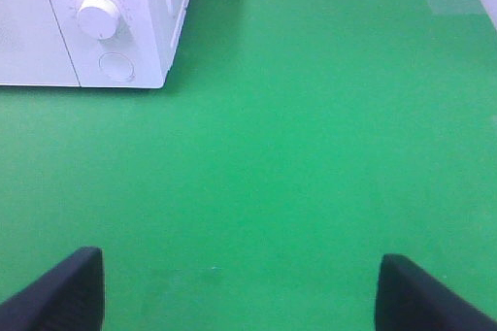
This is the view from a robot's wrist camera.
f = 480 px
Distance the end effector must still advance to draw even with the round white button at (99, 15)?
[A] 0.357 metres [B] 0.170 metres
A
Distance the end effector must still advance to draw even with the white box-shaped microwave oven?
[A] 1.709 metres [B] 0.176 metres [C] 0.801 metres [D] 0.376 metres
D
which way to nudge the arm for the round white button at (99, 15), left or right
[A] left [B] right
A
